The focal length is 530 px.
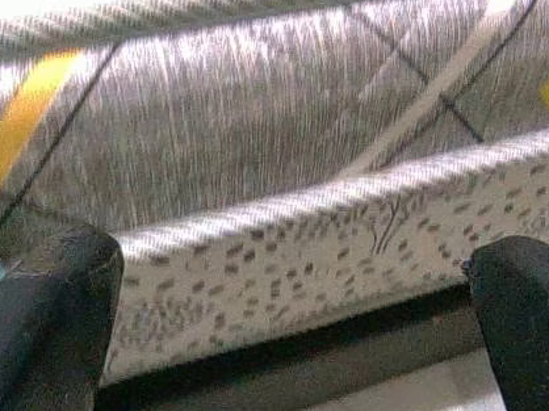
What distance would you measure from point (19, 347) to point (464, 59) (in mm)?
172

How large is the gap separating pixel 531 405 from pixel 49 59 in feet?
0.455

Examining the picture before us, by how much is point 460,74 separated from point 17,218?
0.153 meters

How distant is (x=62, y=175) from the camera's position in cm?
15.5

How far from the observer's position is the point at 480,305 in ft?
0.322

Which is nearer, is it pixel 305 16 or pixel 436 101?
pixel 305 16

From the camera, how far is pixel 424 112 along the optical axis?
0.192m

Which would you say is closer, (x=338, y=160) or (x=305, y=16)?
(x=305, y=16)

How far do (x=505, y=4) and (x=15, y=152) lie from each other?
16.3 cm

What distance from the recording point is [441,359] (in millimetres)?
529

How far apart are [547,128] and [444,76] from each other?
0.202ft

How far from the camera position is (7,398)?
55 mm

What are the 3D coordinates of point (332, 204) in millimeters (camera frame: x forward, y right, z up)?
(201, 22, 0)

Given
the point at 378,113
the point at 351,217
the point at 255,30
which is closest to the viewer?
the point at 255,30

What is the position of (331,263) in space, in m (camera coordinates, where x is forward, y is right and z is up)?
(0.240, 0.026, -0.026)

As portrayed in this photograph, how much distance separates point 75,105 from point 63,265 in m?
0.085

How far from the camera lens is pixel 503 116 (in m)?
0.208

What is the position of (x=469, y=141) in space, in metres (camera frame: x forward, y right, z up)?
(0.209, 0.075, 0.025)

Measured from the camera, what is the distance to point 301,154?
0.185 m

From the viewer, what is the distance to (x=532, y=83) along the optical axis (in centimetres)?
20.3

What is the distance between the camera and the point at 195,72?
158 mm

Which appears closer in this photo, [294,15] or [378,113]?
[294,15]

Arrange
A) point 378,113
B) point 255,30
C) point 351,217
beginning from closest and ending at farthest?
point 255,30 → point 378,113 → point 351,217
